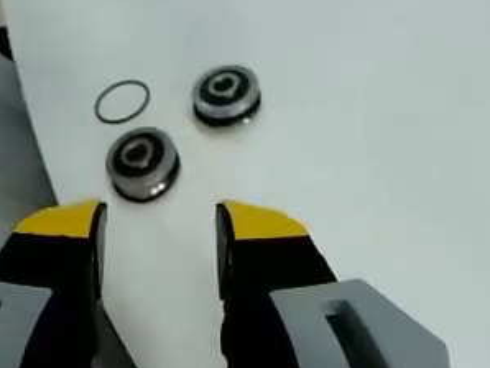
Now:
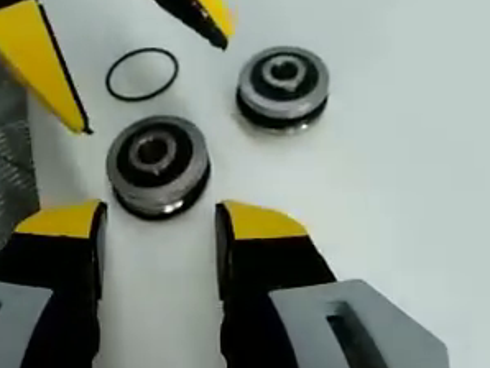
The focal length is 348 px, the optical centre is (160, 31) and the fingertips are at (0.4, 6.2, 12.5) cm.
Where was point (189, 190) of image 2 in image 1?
[166, 175]
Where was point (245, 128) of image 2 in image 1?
[202, 129]
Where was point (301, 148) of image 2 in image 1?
[245, 138]
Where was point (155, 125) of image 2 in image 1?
[137, 135]
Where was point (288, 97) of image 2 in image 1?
[229, 101]
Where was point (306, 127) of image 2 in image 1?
[248, 121]
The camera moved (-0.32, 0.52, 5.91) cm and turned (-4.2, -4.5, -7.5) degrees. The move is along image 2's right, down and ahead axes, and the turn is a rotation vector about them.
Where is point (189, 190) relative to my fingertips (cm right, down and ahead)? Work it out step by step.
Same point in image 1: (166, 175)
Lens distortion: significant, but it mostly cancels in the depth
With the camera's turn undone = (166, 175) rotated by (4.2, 4.5, 7.5) degrees = (176, 148)
Disparity in y = 148 - 190 = -42 px
Pixels from centre = 148 - 31 = 117 px
Depth = (focal length · move down - pixels from centre · move ahead) / disparity = (348 · 0.52 - 117 · 5.91) / (-42) = (180.96 - 691.47) / (-42) = -510.51 / (-42) = 12.2 cm
Right of the camera ≈ 1.1 cm
Down from the camera ≈ 6.0 cm
Offset = (right, down, depth) - fingertips = (1.1, 6.0, 12.2) - (0.4, 6.2, 12.5) = (0.7, -0.2, -0.3) cm
Would closing now pinch that exact spot? yes
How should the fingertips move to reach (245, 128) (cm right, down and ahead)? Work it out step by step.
Same point in image 1: (202, 129)
Lens distortion: too large to triangulate
Depth ≈ 15.2 cm
Right of the camera ≈ 3.9 cm
Down from the camera ≈ 4.5 cm
Offset = (right, down, depth) - fingertips = (3.9, 4.5, 15.2) - (0.4, 6.2, 12.5) = (3.5, -1.7, 2.7) cm
Would closing now pinch that exact spot? no
